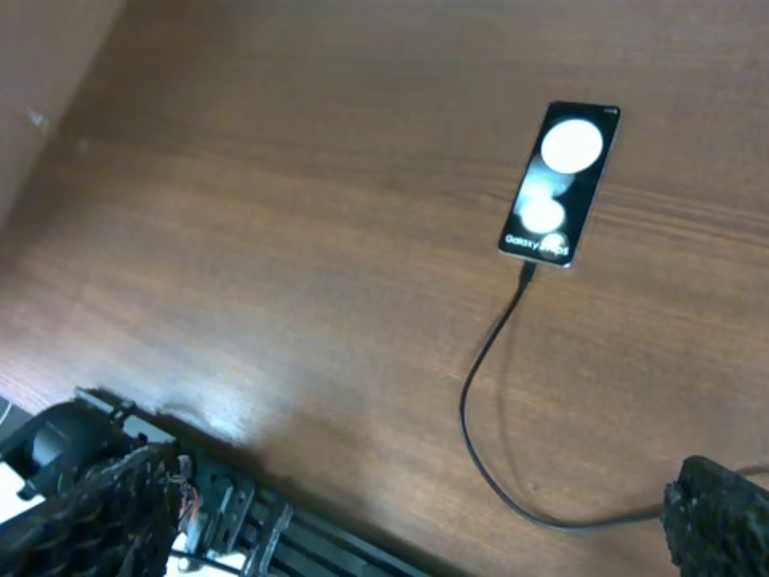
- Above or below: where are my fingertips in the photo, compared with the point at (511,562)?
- The fingertips appear above the point at (511,562) in the photo.
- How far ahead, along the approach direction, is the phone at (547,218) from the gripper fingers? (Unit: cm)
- Around 39.4 cm forward.
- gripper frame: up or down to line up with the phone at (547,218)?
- You'd move down.
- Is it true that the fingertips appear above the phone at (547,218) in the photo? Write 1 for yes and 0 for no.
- 0.
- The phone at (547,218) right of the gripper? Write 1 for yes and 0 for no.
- 1
